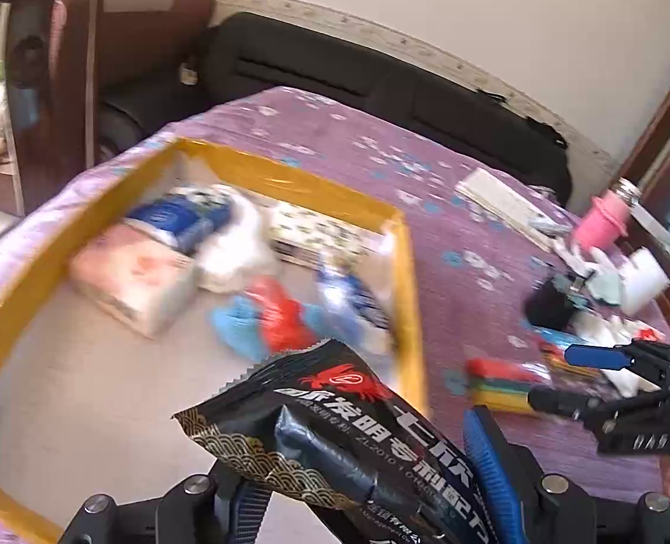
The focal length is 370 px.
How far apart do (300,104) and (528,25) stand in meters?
1.486

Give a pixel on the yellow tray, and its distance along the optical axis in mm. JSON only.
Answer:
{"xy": [411, 297], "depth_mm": 245}

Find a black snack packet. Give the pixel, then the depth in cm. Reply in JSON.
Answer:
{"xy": [353, 451], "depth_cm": 7.1}

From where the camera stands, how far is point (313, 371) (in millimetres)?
93

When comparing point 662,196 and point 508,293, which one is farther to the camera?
point 662,196

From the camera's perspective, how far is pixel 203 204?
261 mm

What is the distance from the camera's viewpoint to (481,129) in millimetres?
1483

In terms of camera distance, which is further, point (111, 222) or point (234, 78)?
point (234, 78)

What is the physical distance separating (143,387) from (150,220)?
0.398 ft

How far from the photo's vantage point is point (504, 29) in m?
1.353

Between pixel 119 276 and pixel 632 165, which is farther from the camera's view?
pixel 632 165

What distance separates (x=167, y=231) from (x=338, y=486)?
214mm

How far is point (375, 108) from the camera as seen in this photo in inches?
58.17

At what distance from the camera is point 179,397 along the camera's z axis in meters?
0.174

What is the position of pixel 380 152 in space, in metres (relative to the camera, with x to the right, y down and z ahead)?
(0.072, -0.201, 0.587)

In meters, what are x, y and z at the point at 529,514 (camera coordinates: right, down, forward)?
(0.040, 0.051, 0.056)

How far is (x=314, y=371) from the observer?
9.2 centimetres

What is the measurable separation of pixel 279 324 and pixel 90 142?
2.805 ft

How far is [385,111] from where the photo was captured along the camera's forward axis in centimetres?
148.0
